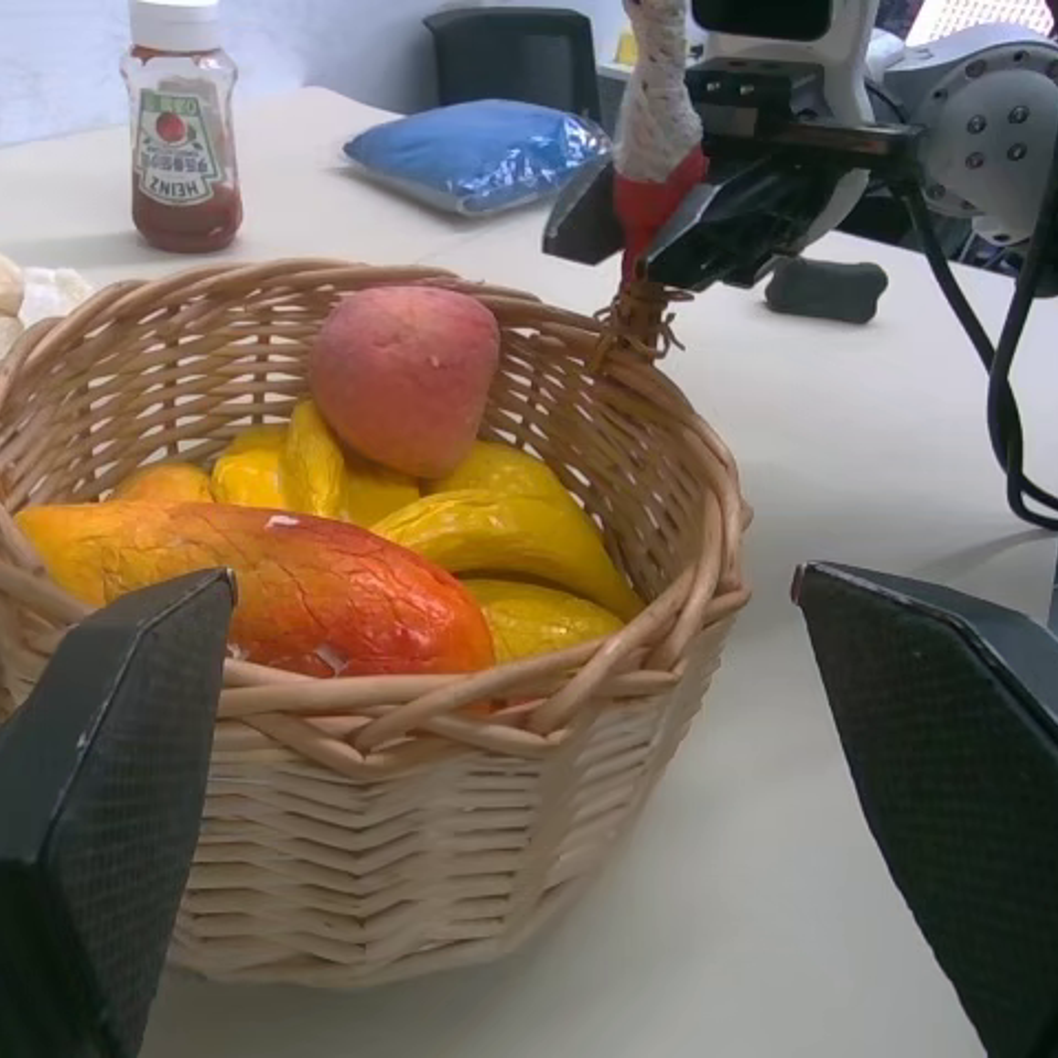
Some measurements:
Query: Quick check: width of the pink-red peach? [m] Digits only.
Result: 0.060
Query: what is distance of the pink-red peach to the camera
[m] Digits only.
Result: 0.258
